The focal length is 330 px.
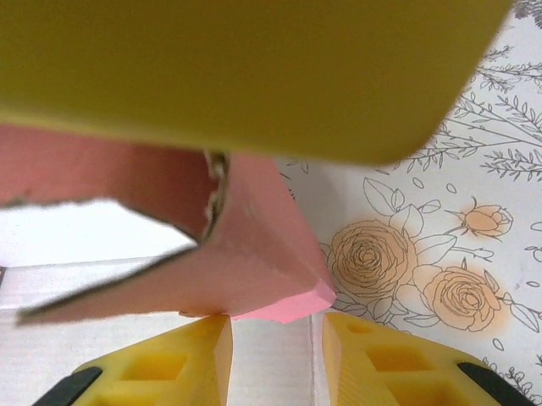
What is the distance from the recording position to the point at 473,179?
163 mm

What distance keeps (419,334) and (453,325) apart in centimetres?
1.4

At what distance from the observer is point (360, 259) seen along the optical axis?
15.8 cm

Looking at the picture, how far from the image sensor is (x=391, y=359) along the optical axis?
72 millimetres

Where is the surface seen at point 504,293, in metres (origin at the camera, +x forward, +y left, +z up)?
(0.136, -0.096, -0.038)

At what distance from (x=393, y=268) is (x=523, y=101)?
0.120m

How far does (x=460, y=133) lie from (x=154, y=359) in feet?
0.592

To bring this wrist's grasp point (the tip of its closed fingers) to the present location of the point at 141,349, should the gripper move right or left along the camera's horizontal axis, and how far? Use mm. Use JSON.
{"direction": "left", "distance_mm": 30}

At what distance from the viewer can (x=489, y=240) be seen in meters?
0.147

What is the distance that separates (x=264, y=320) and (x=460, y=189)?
115 mm

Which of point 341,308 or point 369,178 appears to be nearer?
point 341,308

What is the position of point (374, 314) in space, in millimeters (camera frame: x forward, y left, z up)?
(144, -44, -49)

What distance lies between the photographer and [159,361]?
7.2cm

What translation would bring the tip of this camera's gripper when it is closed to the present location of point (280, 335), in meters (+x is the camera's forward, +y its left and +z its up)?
(0.057, -0.002, -0.025)

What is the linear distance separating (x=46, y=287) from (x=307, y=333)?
6.12 inches

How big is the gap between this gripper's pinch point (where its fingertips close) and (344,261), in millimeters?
74

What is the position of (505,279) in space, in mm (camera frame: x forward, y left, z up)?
(138, -98, -33)

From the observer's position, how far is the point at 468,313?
136mm

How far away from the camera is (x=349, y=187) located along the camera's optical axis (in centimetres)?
17.8

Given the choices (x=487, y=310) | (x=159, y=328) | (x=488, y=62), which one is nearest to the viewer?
(x=487, y=310)

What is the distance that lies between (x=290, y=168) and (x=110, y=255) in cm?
11.4

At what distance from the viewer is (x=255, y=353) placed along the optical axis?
0.488 feet

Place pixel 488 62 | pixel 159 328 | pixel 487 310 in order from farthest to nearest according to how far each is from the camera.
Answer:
pixel 488 62 > pixel 159 328 > pixel 487 310

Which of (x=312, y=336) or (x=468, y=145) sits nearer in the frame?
(x=312, y=336)

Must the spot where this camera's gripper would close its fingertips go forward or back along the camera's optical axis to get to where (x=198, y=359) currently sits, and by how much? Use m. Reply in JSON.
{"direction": "back", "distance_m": 0.027}

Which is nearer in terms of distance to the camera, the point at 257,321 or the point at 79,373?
the point at 79,373

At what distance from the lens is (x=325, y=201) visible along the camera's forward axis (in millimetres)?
178
